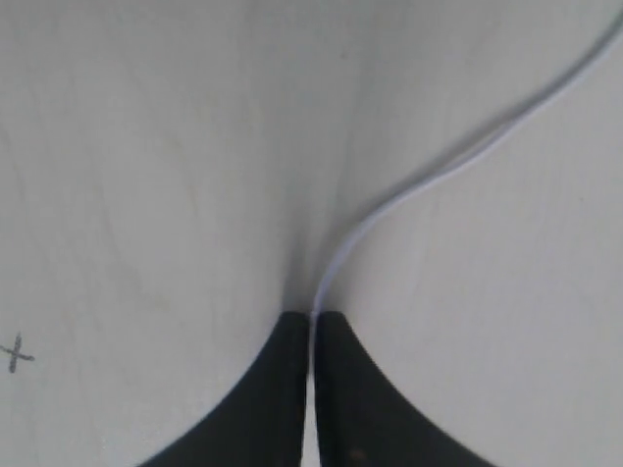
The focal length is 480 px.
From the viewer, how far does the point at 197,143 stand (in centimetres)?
10.9

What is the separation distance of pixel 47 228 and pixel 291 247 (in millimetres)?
56

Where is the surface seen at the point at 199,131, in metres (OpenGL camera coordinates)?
(-0.025, 0.023, -0.108)

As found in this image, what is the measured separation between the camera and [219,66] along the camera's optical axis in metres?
0.105

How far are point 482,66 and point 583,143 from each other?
3.2cm

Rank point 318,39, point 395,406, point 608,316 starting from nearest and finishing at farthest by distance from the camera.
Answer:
point 395,406 → point 318,39 → point 608,316

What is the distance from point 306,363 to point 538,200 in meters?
0.069

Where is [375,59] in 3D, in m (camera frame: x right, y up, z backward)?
(0.014, 0.039, -0.108)

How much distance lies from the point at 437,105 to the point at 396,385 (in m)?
0.073

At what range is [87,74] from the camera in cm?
10.2

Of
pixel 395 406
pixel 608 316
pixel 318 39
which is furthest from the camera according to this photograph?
pixel 608 316

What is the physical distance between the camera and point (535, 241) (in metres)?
0.123

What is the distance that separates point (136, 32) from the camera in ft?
0.332

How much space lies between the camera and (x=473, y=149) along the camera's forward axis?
4.54 inches

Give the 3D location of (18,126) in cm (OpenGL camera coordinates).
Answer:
(-6.3, 2.3, -10.4)

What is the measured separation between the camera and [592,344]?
0.133 metres

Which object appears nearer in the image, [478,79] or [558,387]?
[478,79]

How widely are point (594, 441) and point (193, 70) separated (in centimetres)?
14.7

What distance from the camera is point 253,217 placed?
0.114 meters

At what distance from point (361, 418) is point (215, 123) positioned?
0.069 m

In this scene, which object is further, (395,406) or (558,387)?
(558,387)

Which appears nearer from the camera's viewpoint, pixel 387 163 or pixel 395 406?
pixel 395 406

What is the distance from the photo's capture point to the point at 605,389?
138 millimetres
